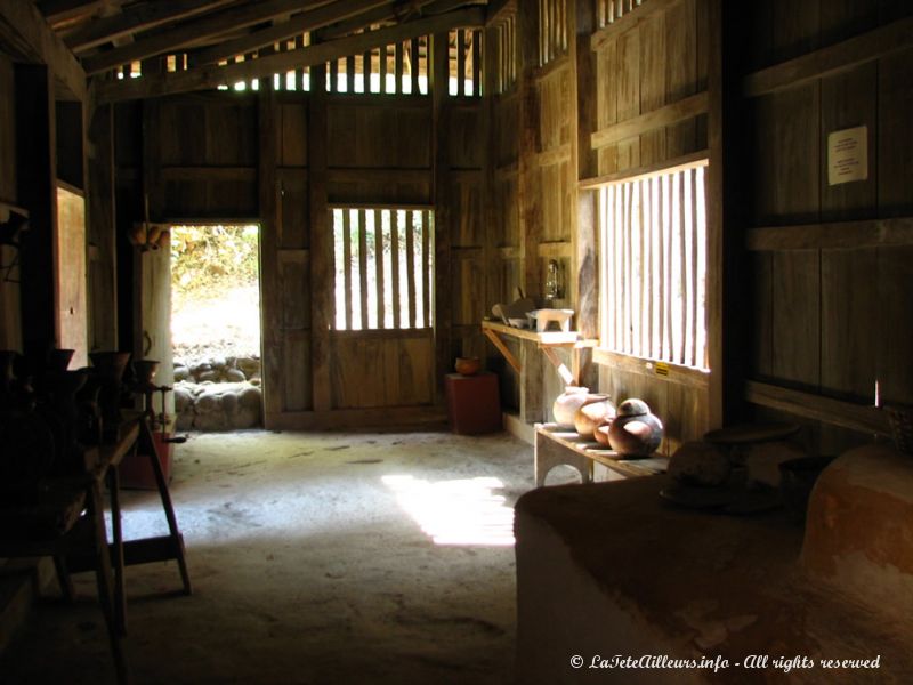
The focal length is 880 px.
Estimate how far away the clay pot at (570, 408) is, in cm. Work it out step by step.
Edge pixels: (578, 386), (558, 425)
Real span ≈ 33.6 cm
Span in pixels = sqrt((578 - 558)^2 + (425 - 386)^2) = 44 px
Depth = focal length * real span / span in pixels = 880 * 33.6 / 44 = 672.0 cm
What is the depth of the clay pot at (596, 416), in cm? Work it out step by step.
Edge pixels: (609, 398), (576, 432)
Real span ≈ 34.4 cm
Span in pixels = sqrt((609 - 576)^2 + (432 - 398)^2) = 47 px
Depth = focal length * real span / span in pixels = 880 * 34.4 / 47 = 644.1 cm
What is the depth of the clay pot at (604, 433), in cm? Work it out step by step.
Edge pixels: (610, 418), (607, 448)
Real span ≈ 21.3 cm
Span in pixels = sqrt((610 - 607)^2 + (448 - 418)^2) = 30 px
Depth = focal length * real span / span in pixels = 880 * 21.3 / 30 = 624.8 cm
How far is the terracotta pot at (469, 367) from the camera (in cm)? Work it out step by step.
Edge pixels: (454, 366), (481, 366)
Real span ≈ 29.2 cm
Span in pixels = 481 - 454 = 27 px
Depth = focal length * real span / span in pixels = 880 * 29.2 / 27 = 951.7 cm
